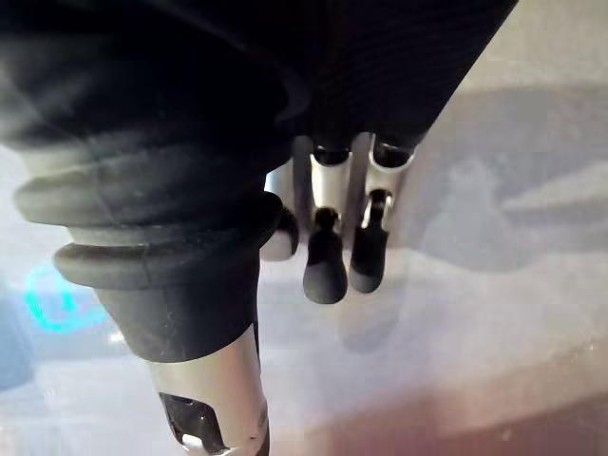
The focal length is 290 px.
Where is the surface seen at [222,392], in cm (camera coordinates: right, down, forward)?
(-1.8, 3.8, 7.1)

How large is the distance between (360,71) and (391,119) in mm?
22

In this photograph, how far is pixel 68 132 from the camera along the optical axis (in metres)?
0.041

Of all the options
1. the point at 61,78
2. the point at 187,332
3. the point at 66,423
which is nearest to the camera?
the point at 61,78

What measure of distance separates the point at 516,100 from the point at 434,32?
12.4 centimetres

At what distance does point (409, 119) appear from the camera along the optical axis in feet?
0.265

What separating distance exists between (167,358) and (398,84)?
8.1cm

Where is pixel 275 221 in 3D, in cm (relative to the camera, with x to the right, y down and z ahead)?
(-0.5, -0.4, 6.7)

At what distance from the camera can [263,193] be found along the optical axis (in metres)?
0.064

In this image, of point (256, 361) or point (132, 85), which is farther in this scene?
point (256, 361)

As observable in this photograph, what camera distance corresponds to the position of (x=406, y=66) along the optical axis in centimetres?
6.1

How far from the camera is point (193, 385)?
0.068 meters

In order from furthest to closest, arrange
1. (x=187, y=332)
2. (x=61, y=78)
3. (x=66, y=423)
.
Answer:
(x=66, y=423) > (x=187, y=332) > (x=61, y=78)

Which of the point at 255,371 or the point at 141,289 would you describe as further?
the point at 255,371

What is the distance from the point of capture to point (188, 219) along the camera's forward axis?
52mm

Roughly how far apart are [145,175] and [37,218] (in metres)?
0.022

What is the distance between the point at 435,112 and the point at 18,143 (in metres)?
0.094

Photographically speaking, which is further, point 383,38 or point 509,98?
point 509,98

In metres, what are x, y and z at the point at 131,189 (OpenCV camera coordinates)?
(-0.026, -0.008, 0.046)

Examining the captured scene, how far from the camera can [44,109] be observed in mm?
39

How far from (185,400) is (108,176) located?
5.5 cm

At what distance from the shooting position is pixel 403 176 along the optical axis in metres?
0.127

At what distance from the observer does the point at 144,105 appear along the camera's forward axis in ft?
0.134
